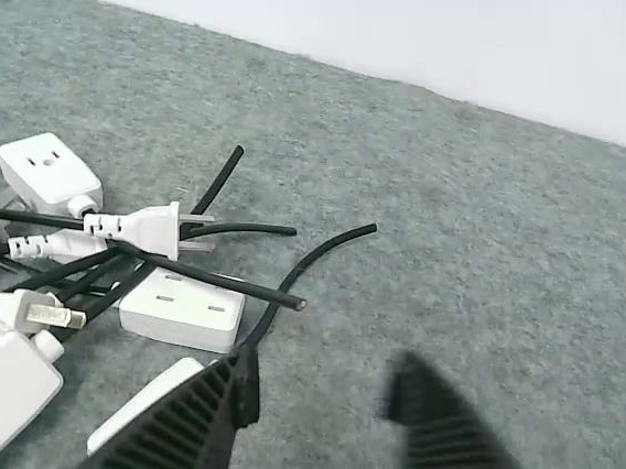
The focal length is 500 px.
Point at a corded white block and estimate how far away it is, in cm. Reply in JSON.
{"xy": [175, 308], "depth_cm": 20.5}
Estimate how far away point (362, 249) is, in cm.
26.5
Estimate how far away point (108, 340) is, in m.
0.20
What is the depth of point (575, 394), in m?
0.24
